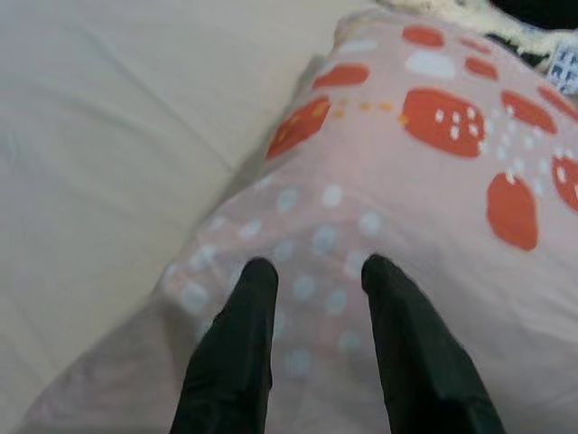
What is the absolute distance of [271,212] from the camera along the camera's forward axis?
19.1cm

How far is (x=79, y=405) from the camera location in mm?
225

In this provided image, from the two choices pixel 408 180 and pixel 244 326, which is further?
pixel 408 180

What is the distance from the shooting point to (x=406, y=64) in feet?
1.000

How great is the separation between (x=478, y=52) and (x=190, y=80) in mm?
348

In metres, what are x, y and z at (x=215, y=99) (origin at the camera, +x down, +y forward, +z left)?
(-0.154, 0.484, 0.099)

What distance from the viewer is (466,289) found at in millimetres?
200

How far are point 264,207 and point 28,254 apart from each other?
0.202 meters

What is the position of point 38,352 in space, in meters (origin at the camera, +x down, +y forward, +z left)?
(0.081, 0.226, 0.153)

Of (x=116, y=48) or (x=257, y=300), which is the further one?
(x=116, y=48)

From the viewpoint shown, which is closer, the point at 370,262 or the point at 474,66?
the point at 370,262

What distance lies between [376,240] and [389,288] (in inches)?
3.98

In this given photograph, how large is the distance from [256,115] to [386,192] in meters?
0.311

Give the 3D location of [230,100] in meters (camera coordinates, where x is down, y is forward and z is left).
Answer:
(-0.154, 0.490, 0.080)

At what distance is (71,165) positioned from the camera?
0.352 metres

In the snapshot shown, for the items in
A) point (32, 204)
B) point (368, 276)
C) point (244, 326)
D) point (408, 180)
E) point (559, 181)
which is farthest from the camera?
point (32, 204)

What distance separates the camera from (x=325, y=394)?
17.6 cm

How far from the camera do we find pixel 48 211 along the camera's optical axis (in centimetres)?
31.0

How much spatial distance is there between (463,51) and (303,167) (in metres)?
0.244

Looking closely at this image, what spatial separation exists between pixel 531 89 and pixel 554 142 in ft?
0.255

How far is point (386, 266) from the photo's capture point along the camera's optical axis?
0.097 m

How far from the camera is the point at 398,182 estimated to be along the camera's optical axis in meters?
0.214

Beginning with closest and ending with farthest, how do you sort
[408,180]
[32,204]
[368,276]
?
[368,276], [408,180], [32,204]
